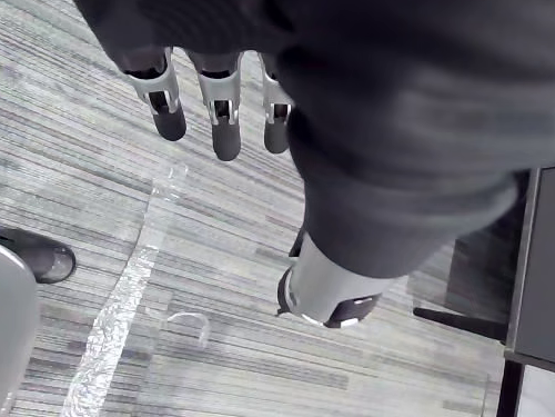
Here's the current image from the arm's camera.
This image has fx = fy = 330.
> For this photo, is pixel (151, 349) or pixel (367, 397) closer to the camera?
Pixel (151, 349)
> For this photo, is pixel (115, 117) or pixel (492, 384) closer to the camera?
Pixel (115, 117)
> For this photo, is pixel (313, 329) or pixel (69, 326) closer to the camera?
Pixel (69, 326)
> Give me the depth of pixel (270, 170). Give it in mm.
About 693 mm
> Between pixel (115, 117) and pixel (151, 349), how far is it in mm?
About 404 mm
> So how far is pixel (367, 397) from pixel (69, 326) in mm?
About 669 mm
